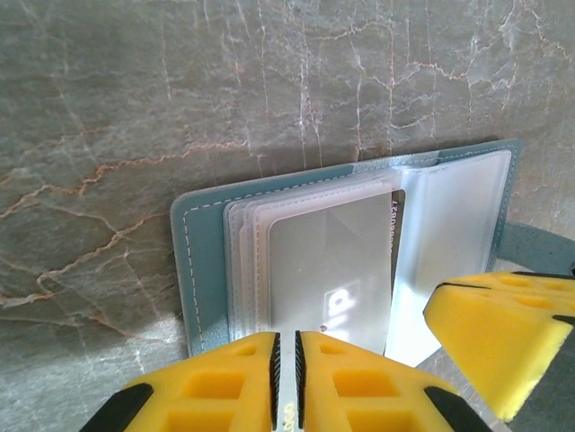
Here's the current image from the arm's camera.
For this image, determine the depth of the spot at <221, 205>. The spot at <221, 205> sits about 93 millimeters away.
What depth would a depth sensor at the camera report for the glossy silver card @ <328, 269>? Roughly 112 millimeters.
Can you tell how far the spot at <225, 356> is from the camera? Its depth is about 75 millimeters.
